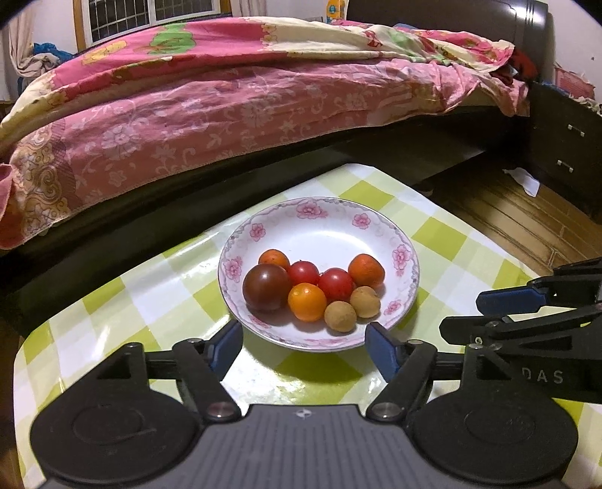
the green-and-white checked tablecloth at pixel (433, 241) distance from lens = 12.1 in
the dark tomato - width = 1.6 in
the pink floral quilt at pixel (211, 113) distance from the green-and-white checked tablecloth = 11.6 in
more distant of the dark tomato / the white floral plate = The white floral plate
